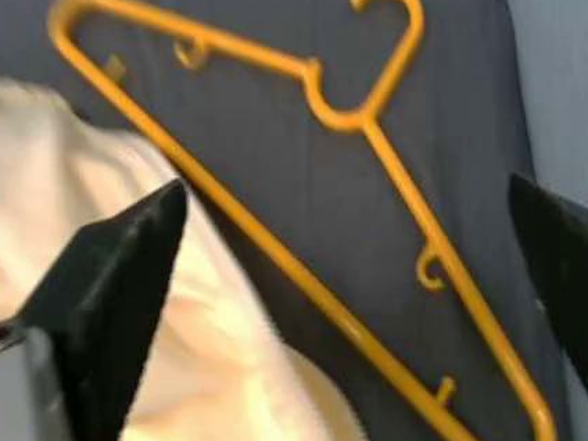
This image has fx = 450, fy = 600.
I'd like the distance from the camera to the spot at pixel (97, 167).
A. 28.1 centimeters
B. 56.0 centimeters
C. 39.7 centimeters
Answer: A.
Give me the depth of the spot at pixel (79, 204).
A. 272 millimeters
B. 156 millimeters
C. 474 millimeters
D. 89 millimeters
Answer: A.
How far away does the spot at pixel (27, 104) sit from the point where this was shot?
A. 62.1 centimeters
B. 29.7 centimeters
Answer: B.
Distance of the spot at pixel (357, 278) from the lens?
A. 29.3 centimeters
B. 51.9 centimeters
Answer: A.
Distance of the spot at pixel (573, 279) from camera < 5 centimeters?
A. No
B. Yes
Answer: A.
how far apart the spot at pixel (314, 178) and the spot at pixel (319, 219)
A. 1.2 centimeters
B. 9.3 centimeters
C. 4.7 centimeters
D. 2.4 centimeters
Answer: D.
